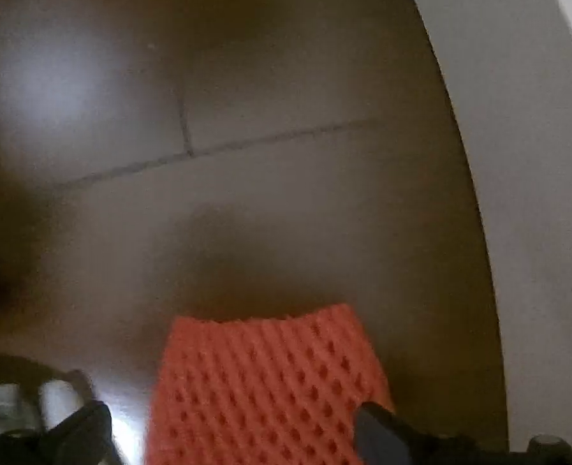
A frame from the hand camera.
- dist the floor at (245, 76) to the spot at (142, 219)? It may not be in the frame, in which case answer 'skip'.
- 7.7 centimetres
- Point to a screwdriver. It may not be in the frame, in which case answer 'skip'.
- skip
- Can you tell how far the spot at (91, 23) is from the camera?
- 20.3 centimetres
